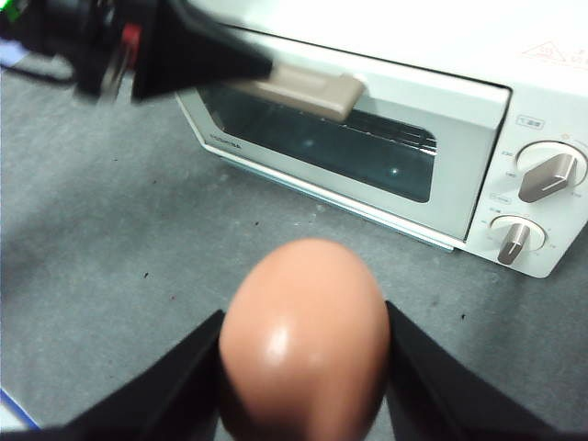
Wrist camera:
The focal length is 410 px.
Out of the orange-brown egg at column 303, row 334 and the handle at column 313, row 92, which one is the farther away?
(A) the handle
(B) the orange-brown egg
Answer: (A)
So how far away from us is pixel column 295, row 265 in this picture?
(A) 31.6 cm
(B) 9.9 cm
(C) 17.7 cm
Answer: (B)
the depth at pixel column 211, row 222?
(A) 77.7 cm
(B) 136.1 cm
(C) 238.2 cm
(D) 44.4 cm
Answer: (D)
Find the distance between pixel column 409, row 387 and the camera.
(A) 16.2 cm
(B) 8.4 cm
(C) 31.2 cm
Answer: (B)
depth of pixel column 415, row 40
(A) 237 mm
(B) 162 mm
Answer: (A)
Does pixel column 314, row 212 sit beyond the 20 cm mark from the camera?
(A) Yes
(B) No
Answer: (A)
